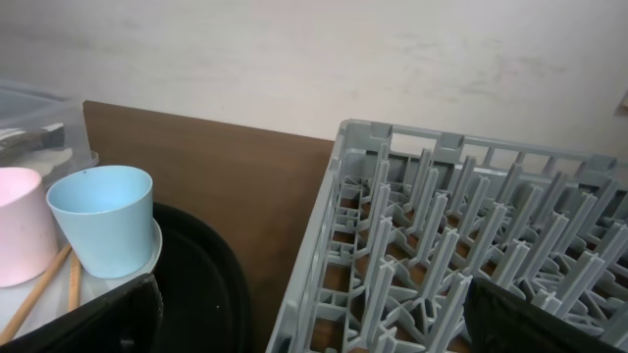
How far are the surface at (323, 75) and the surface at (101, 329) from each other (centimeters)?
56.1 cm.
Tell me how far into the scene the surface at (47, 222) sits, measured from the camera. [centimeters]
27.3 cm.
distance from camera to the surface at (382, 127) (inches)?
17.5 in.
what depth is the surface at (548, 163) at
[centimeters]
42.7 cm.
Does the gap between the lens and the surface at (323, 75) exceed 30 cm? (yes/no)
Yes.
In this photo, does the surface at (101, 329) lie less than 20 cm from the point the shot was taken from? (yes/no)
Yes.
